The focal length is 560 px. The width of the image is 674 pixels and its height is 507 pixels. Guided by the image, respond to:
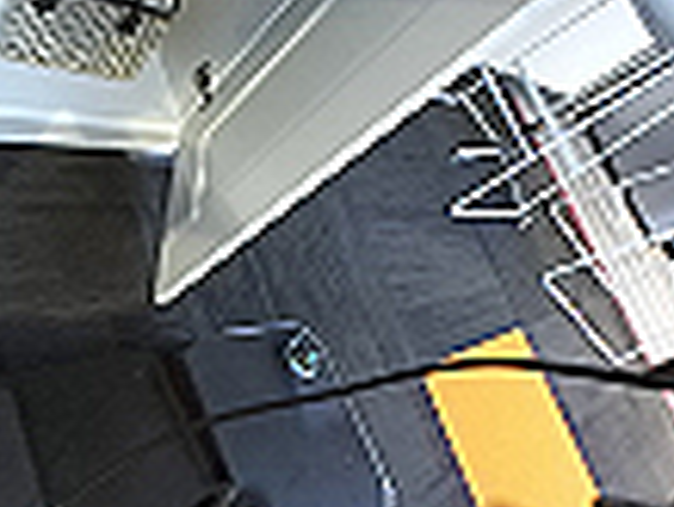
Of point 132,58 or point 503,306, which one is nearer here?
point 132,58

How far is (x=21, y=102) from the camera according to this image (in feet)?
2.889

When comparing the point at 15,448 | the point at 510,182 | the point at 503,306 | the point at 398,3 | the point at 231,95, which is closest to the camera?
the point at 15,448

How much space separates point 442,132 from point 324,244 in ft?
3.231

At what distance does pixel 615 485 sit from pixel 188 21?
1842mm

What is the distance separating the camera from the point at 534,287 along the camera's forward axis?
2.074 meters

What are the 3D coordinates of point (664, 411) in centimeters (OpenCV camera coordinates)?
(139.6, 67.6, 241.0)

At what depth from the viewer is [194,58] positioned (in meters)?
1.083

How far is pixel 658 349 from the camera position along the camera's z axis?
262.9 centimetres

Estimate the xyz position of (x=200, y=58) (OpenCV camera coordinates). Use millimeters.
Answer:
(-263, -374, 1068)

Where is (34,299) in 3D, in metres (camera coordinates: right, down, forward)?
(-0.471, 0.072, 0.834)

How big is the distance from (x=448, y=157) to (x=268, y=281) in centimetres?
112.5

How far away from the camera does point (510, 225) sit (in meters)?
2.180

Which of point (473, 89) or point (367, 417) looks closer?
point (367, 417)

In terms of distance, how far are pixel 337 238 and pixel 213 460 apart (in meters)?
0.852

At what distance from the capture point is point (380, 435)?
1.208 meters

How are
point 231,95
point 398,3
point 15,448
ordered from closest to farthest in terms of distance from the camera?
point 15,448 → point 398,3 → point 231,95

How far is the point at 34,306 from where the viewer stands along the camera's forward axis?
0.830 meters

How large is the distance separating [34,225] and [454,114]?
1794 millimetres

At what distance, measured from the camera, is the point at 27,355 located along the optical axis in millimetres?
792

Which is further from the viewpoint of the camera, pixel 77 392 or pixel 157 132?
pixel 157 132

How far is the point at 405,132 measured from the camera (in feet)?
6.355

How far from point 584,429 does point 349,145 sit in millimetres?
1611
